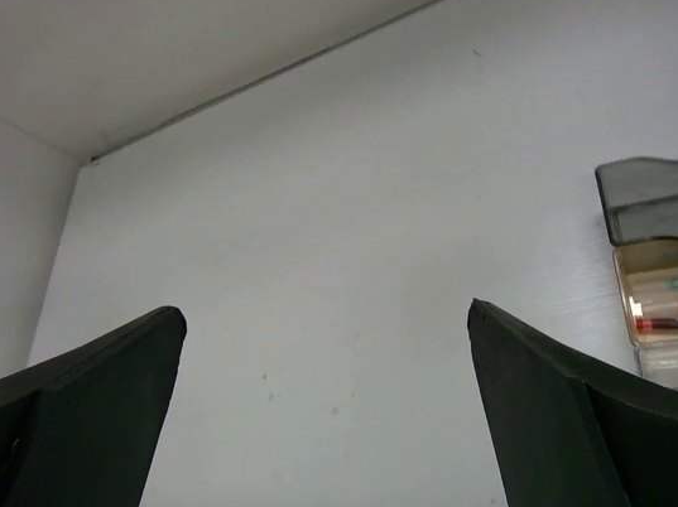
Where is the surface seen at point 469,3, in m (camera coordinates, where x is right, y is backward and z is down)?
(0.172, -0.653, -0.332)

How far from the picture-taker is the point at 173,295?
73.7cm

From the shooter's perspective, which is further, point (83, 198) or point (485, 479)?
point (83, 198)

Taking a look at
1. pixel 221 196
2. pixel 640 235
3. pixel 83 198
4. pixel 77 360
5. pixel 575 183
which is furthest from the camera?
pixel 83 198

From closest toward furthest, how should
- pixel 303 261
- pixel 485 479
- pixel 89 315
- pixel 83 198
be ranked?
1. pixel 485 479
2. pixel 303 261
3. pixel 89 315
4. pixel 83 198

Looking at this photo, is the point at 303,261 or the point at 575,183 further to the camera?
the point at 303,261

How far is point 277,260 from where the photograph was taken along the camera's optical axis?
65.7 centimetres

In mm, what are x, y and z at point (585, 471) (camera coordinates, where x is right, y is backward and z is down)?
(39, -78, 35)

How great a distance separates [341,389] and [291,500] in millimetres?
125

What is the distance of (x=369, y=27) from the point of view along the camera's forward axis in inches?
29.91

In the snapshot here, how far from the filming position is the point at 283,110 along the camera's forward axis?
0.77 meters

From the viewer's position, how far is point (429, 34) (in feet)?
2.19

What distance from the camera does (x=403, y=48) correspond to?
0.69 m

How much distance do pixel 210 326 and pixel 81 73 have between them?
0.52m

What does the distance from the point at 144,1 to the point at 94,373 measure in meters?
0.77

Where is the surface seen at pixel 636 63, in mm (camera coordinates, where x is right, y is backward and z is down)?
(305, -503, -195)

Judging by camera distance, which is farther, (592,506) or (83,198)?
(83,198)

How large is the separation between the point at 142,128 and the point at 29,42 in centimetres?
23.9

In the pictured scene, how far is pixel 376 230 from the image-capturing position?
0.59 meters

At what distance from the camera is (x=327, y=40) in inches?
30.93

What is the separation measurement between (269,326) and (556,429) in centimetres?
55.0

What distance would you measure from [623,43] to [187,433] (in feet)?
2.21

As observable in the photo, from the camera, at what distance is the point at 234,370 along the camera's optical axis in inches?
24.60
